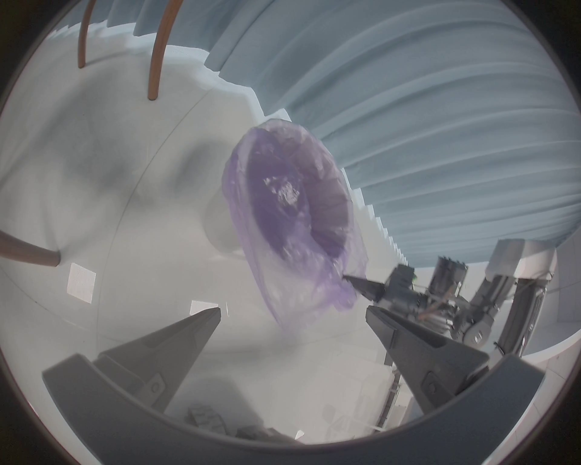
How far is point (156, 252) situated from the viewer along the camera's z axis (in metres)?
0.250

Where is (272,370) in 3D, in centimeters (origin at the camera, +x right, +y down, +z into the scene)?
(-5.5, 41.5, 37.9)

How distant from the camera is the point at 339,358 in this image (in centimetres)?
61.5

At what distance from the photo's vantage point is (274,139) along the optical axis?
0.188 meters

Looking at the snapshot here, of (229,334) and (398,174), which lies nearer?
(229,334)

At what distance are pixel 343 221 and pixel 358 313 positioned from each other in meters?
0.725

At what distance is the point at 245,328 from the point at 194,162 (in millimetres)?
431

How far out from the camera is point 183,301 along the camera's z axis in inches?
10.67

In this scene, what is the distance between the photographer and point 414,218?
940mm

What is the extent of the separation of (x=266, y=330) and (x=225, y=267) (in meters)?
0.218

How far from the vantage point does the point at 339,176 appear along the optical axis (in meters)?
0.294

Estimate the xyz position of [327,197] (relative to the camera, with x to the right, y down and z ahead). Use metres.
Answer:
(0.078, -0.074, 0.322)

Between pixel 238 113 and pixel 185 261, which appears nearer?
pixel 185 261

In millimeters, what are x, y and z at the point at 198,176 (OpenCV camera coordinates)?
(-218, -132, 326)

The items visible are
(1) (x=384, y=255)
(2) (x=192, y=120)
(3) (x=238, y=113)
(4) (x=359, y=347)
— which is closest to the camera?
(2) (x=192, y=120)

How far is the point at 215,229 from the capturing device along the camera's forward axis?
1.125 ft

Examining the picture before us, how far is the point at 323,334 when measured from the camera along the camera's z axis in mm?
555

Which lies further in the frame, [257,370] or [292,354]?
[292,354]

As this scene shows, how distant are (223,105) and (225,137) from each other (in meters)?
0.127

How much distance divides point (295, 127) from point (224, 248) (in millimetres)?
293

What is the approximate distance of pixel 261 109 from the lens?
0.479 m

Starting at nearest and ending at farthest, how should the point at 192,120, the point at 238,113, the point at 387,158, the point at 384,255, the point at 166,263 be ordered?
the point at 166,263, the point at 192,120, the point at 238,113, the point at 387,158, the point at 384,255

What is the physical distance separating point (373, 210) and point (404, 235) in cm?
45.7
